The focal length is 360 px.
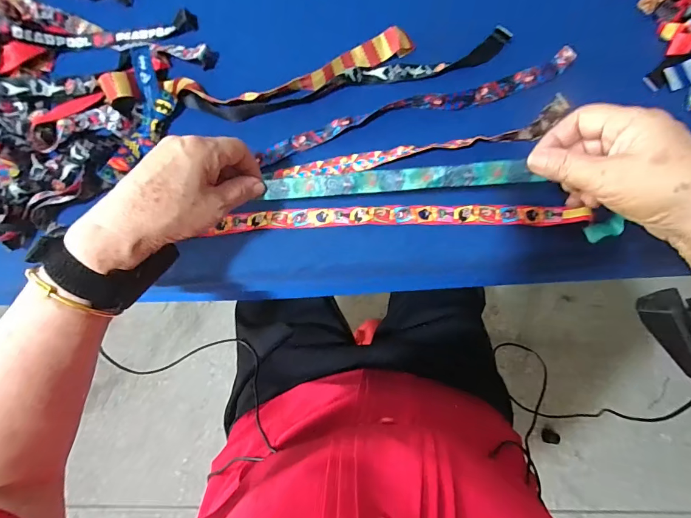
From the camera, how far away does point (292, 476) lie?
0.740ft

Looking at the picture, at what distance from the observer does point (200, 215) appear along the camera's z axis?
0.285m

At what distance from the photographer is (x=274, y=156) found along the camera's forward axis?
0.398 m

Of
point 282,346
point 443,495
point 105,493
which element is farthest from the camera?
point 105,493

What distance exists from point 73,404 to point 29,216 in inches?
8.33

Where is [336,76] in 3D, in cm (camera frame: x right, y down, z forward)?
(-1.0, -20.0, 39.9)

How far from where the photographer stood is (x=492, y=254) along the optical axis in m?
0.407

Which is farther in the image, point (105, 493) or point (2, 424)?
point (105, 493)

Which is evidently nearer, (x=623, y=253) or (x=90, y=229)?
(x=90, y=229)

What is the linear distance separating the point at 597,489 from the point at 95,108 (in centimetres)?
131.8

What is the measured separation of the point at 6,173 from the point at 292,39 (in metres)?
0.394

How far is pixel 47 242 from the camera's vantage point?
9.92 inches

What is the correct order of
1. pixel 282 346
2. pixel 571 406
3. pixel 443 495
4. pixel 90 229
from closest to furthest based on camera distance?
pixel 443 495
pixel 90 229
pixel 282 346
pixel 571 406

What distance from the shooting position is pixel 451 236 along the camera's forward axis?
0.391 meters

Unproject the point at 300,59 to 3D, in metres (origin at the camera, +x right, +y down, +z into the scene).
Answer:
(-0.065, -0.291, 0.530)

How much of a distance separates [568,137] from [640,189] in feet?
0.258

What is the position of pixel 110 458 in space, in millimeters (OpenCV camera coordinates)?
(-667, 567, 1034)

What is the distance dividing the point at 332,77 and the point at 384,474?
377 mm

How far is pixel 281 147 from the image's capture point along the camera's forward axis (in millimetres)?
401

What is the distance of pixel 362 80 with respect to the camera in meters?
0.406

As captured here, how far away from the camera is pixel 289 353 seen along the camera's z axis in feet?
1.707

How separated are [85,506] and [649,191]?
1.405m

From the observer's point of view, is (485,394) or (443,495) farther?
(485,394)
